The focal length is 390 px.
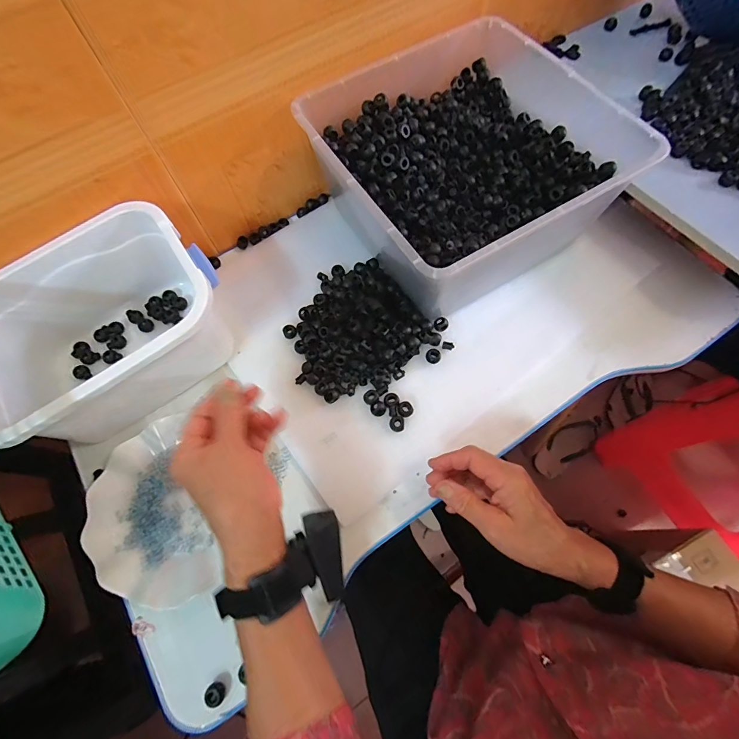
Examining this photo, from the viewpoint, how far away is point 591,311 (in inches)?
19.68

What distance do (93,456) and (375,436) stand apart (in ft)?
1.09

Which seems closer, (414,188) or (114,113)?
(114,113)

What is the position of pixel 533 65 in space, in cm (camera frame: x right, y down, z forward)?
(20.0, -37.1, 47.9)

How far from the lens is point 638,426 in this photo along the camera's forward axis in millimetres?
1041

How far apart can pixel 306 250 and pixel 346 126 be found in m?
0.16

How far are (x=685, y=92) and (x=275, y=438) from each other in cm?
71.7

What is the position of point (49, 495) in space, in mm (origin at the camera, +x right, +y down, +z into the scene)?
(-471, 187, 572)

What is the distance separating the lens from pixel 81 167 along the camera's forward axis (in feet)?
1.30

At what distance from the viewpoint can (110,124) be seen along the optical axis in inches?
15.02

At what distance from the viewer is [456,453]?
0.37 m

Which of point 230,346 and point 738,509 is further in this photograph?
point 738,509

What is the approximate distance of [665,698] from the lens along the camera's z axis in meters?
0.27

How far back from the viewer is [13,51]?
309 millimetres

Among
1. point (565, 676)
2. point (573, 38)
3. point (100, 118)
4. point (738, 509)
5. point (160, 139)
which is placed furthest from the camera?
point (738, 509)

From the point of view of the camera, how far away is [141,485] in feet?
1.39

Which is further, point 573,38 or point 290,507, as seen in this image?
point 573,38

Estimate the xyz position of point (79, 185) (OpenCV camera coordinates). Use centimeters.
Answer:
(-29.9, -19.0, 40.8)

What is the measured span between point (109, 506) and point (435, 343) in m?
0.40

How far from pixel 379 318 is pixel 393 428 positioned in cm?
13.0

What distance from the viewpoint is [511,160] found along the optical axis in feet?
1.64

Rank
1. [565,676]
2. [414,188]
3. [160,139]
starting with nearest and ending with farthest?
[565,676] → [160,139] → [414,188]

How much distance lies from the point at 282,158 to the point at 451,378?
0.36 metres
